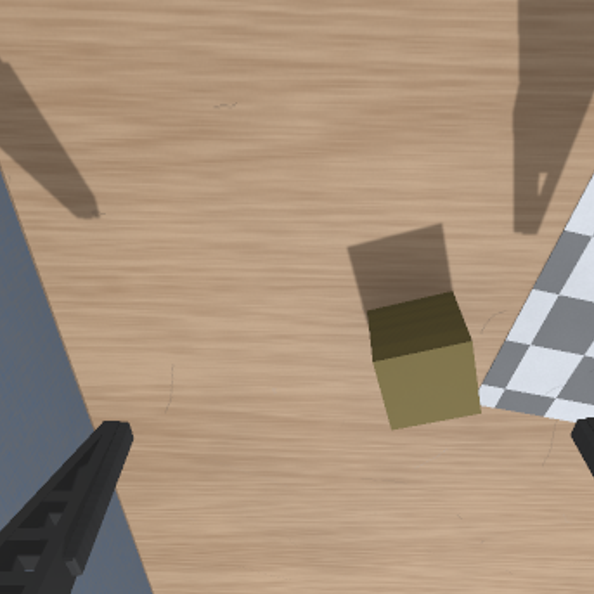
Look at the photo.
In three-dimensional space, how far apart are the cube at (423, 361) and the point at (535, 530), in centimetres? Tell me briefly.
Somewhere around 13.1 cm.
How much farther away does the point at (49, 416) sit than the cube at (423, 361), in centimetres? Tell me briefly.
Around 21.9 cm, I think.
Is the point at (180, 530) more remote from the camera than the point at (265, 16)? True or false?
True.
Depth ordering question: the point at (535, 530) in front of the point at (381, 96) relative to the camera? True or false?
False.
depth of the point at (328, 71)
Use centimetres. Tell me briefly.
Its depth is about 12.3 cm.
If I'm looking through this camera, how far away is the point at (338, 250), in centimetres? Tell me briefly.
14.5 cm, roughly.
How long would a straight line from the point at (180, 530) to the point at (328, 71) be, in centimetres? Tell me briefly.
Around 18.7 cm, point to point.
